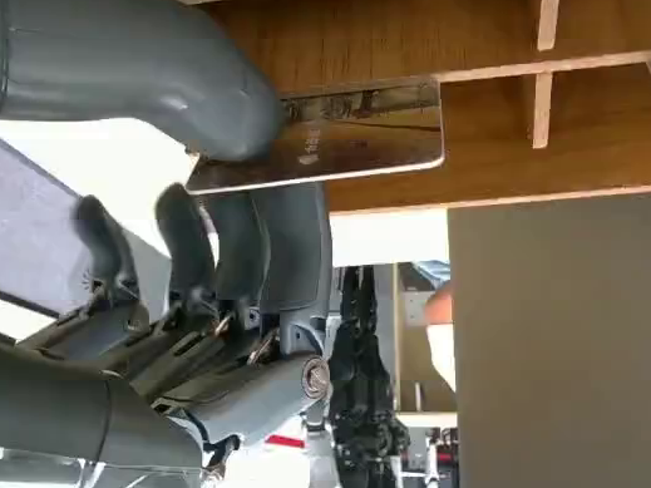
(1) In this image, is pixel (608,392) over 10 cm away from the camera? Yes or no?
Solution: yes
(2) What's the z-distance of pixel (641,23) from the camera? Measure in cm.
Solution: 12.4 cm
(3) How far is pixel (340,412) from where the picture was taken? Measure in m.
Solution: 1.929 m
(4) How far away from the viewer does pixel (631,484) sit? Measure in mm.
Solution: 227 mm
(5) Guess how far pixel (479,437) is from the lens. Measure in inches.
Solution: 9.8 in
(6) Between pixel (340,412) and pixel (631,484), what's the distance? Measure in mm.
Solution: 1776 mm
